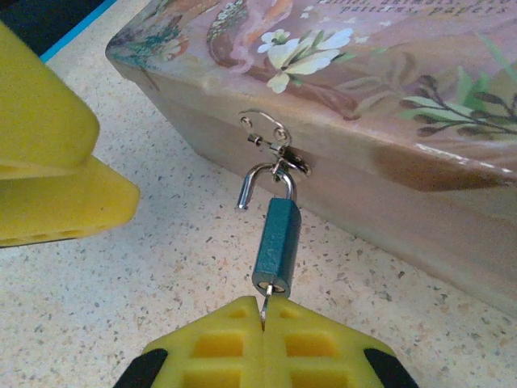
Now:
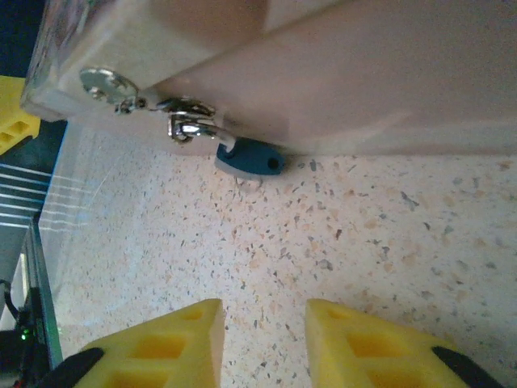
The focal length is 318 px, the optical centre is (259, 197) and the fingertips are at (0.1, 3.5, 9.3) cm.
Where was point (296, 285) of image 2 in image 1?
[350, 306]
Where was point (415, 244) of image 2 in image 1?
[468, 298]
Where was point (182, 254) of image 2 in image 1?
[207, 249]
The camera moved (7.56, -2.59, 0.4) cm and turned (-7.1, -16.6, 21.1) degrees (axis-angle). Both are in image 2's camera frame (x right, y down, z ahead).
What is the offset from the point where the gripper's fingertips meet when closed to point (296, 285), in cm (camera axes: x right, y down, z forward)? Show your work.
Match in image 1: (350, 306)
Lens distortion: small
Corrected for the turn = (350, 306) rotated by (7.1, 16.6, -21.1) degrees = (488, 215)
Parallax in x = 488 - 296 = 192 px
Pixels from centre = 488 - 259 = 229 px
Depth = (focal length × move right - pixels from centre × move ahead) / parallax = (318 × 7.56 - 229 × 0.4) / 192 = (2404.08 - 91.6) / 192 = 2312.48 / 192 = 12.0 cm
Right of the camera = (x - centre x) × depth / focal length = (296 - 259) × 12.0 / 318 = 1.4 cm
Down from the camera = (y - centre y) × depth / focal length = (285 - 197) × 12.0 / 318 = 3.3 cm
From the fingertips = (right, down, depth) - fingertips = (1.4, 3.3, 12.0) - (0.1, 3.5, 9.3) = (1.3, -0.2, 2.7) cm
If I closed now, would that point be between the fingertips? no
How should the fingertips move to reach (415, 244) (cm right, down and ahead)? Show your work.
Match in image 1: (468, 298)
Lens distortion: small
Corrected for the turn = (468, 298) rotated by (7.1, 16.6, -21.1) degrees = (653, 157)
Parallax in x = 653 - 415 = 238 px
Pixels from centre = 653 - 259 = 394 px
Depth = (focal length × move right - pixels from centre × move ahead) / parallax = (318 × 7.56 - 394 × 0.4) / 238 = (2404.08 - 157.6) / 238 = 2246.48 / 238 = 9.4 cm
Right of the camera = (x - centre x) × depth / focal length = (415 - 259) × 9.4 / 318 = 4.6 cm
Down from the camera = (y - centre y) × depth / focal length = (244 - 197) × 9.4 / 318 = 1.4 cm
From the fingertips = (right, down, depth) - fingertips = (4.6, 1.4, 9.4) - (0.1, 3.5, 9.3) = (4.5, -2.1, 0.1) cm
If I closed now, would that point be between the fingertips? maybe
